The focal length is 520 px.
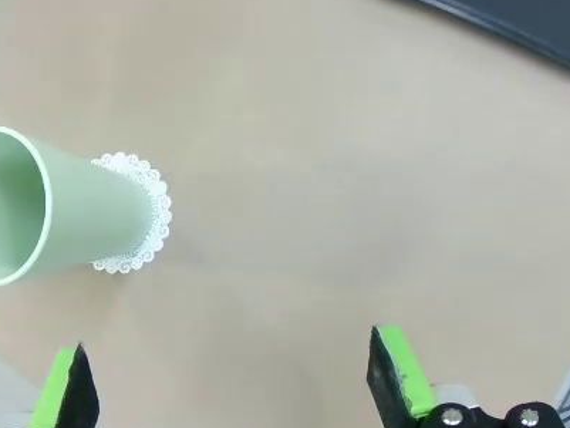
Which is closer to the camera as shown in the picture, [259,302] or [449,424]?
[449,424]

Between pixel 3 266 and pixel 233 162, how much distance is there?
0.615 feet

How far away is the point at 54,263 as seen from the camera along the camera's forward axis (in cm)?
27.3

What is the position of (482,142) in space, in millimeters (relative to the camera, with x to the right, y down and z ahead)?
(149, -51, 366)

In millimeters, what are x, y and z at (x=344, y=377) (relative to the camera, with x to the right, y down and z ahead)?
(46, 124, 377)

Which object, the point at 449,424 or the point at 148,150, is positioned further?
the point at 148,150

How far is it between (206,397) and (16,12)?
398mm

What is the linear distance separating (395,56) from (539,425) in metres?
0.328

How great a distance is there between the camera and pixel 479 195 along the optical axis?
14.41 inches

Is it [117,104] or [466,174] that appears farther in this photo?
[117,104]

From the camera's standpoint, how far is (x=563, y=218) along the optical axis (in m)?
0.356

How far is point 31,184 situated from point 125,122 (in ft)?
0.362

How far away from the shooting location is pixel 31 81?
0.420 meters

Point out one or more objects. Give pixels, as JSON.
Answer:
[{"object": "mint cup", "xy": [37, 225]}]

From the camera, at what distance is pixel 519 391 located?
35.7cm

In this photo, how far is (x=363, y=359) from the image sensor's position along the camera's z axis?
0.376 meters

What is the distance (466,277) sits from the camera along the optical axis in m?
0.366

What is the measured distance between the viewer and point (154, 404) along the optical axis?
0.398 m
